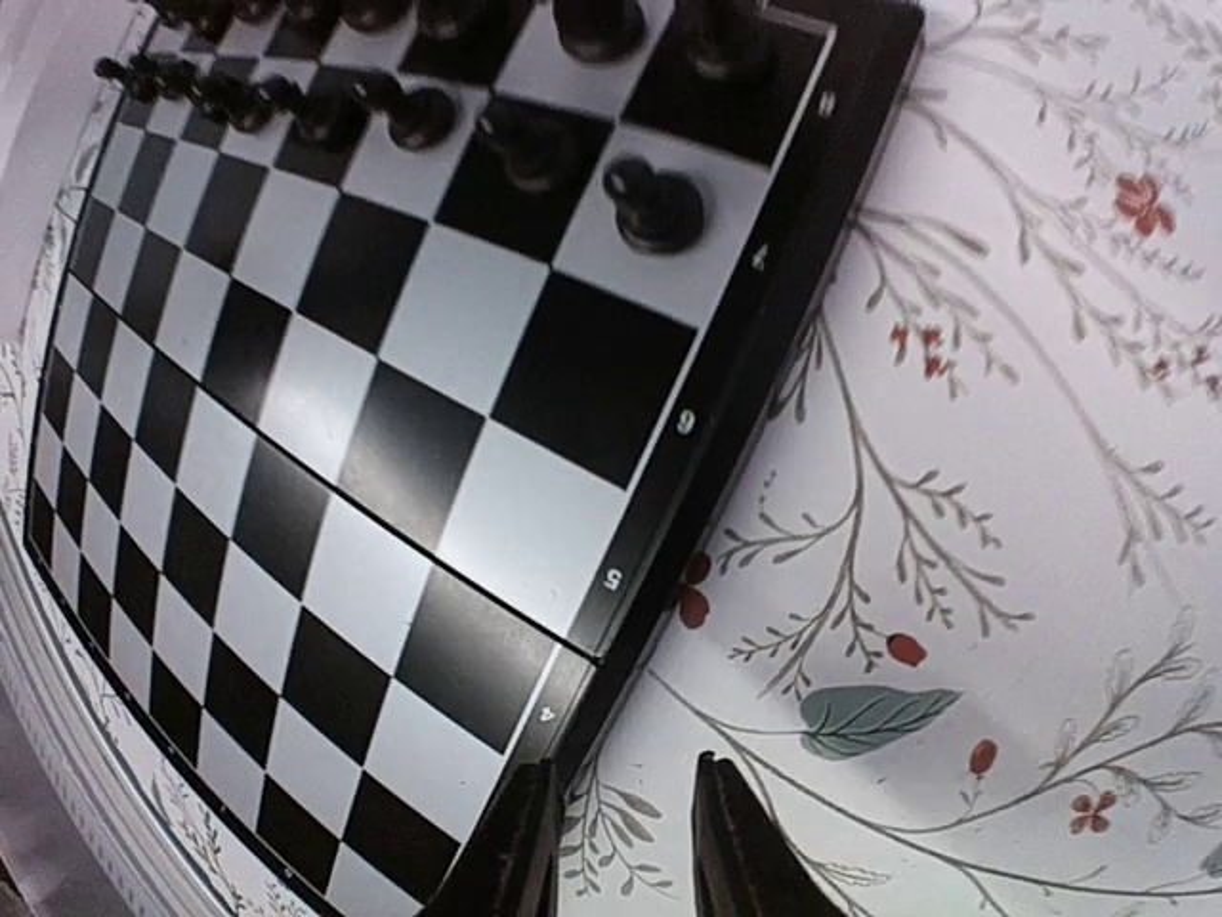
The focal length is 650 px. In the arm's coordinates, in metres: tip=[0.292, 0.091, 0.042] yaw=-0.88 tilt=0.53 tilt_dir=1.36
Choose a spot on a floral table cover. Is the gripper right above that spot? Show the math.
Floral table cover: at (944, 639)
Spot straight below the gripper: (685, 696)
Gap right in the image: about 0.052 m
Gap up in the image: about 0.014 m
Image right, in the arm's axes = (cos(yaw), sin(yaw)) = (cos(-0.88), sin(-0.88)) = (0.637, -0.771)
Image up, in the arm's axes = (-sin(yaw), cos(yaw)) = (0.771, 0.637)
Move = gap right * image right + gap up * image up = 0.052 * (0.637, -0.771) + 0.014 * (0.771, 0.637) = (0.044, -0.031) m
New position = tip + move = (0.292, 0.091) + (0.044, -0.031) = (0.336, 0.060) m
Distance to move = sqrt(0.044^2 + (-0.031)^2) = 0.054 m
Lined up (within 0.02 m)? 0.054 >= 0.02, so no
